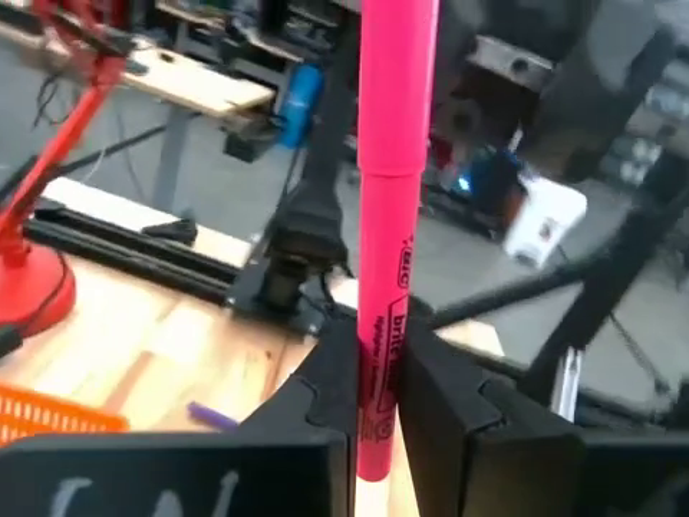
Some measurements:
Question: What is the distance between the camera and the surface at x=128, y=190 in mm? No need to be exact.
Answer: 2487 mm from the camera.

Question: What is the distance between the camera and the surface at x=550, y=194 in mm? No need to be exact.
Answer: 3496 mm from the camera.

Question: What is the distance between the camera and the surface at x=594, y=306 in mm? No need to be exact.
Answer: 553 mm from the camera.

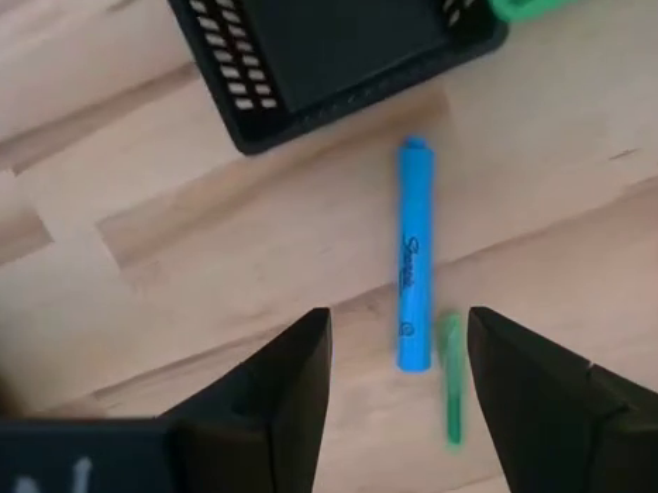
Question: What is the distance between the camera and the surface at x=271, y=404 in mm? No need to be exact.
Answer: 62 mm from the camera.

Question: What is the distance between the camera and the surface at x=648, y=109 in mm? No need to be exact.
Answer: 207 mm from the camera.

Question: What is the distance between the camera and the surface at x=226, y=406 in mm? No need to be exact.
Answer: 61 mm from the camera.

